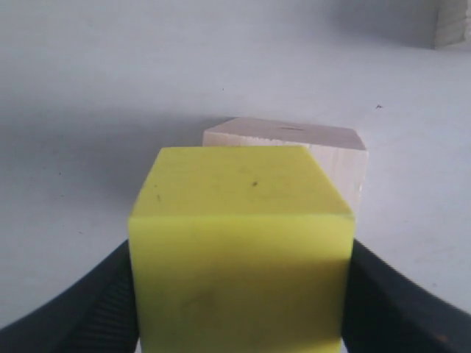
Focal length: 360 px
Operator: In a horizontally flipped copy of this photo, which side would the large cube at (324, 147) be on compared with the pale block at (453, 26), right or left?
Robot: right
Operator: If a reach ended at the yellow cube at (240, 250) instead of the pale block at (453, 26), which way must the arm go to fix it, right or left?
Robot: right
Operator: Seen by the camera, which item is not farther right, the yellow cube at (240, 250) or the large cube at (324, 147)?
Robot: the yellow cube
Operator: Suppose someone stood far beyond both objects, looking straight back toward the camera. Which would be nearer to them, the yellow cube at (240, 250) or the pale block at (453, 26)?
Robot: the pale block
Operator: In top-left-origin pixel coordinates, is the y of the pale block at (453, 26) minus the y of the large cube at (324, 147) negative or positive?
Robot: negative
